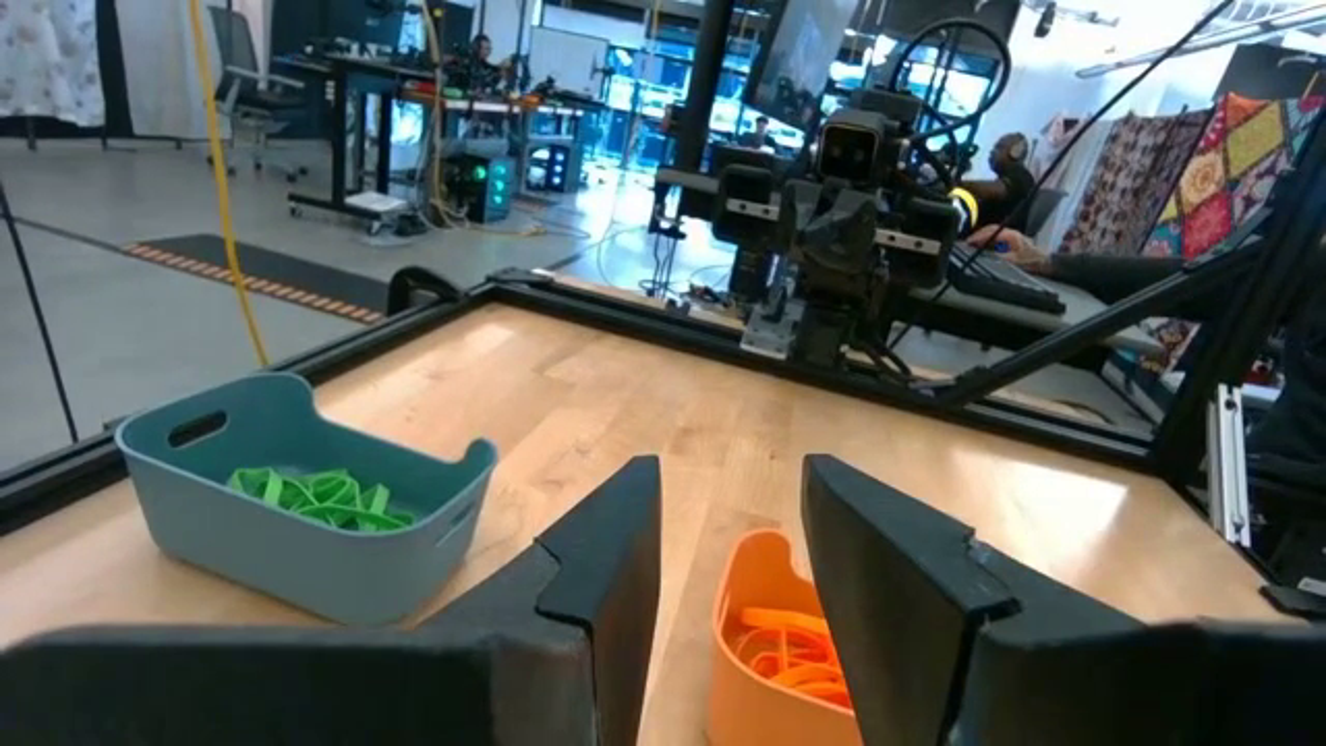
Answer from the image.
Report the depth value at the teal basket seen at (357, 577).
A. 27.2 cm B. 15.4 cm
A.
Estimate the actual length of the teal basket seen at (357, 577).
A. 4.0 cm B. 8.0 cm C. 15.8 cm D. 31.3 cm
C.
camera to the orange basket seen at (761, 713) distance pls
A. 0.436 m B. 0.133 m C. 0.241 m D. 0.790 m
C.
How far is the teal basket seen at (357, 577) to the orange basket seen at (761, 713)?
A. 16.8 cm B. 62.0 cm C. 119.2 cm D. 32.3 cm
A.
